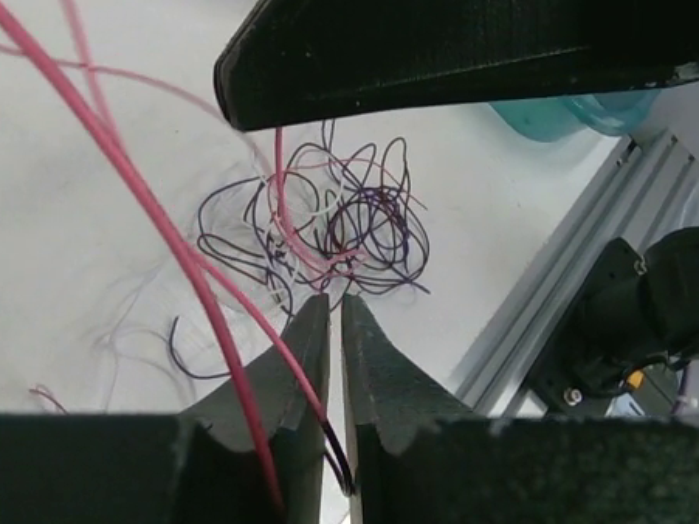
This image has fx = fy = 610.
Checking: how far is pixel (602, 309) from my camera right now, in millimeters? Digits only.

497

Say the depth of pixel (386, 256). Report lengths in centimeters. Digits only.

46.0

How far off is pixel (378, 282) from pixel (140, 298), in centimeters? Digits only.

16.9

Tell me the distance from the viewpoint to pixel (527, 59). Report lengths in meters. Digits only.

0.108

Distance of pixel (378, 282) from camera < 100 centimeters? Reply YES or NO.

YES.

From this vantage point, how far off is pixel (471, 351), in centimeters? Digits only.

46.9

